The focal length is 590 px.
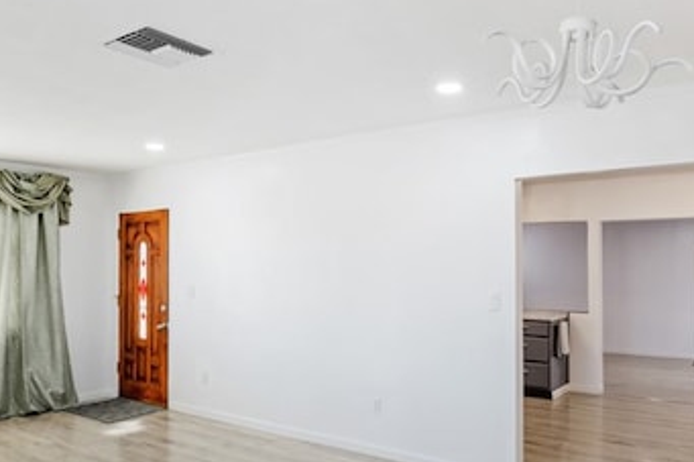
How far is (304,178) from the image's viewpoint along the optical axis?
5147 mm

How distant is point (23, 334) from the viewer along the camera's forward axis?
6093 mm

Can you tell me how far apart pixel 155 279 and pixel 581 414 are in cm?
463

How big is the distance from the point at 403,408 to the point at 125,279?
3.87 metres

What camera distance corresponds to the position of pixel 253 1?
7.90 feet

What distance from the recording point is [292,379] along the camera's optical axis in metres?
5.18

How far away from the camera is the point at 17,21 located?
2.67 meters

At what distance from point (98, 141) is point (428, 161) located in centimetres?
275

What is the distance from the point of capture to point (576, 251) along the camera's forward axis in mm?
8897

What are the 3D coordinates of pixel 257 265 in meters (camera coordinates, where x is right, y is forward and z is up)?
(-0.80, 5.49, -0.33)

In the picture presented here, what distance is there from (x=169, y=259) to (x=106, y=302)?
1208mm

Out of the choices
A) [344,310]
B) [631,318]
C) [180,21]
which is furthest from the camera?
[631,318]

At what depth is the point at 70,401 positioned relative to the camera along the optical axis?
20.9 ft

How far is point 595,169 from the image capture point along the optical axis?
3.65 metres

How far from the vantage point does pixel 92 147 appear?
5.40 metres

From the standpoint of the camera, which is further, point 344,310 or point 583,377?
point 583,377

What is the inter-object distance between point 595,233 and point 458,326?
3365 millimetres

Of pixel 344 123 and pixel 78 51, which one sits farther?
pixel 344 123

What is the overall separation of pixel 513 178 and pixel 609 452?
2.37 m

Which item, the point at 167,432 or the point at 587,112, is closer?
the point at 587,112

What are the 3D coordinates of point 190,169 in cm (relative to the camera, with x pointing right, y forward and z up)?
(-155, 614, 60)

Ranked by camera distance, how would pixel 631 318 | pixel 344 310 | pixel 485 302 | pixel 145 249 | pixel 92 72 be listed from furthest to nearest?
pixel 631 318 → pixel 145 249 → pixel 344 310 → pixel 485 302 → pixel 92 72

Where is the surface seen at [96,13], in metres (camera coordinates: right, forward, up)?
(-1.01, 2.56, 0.88)
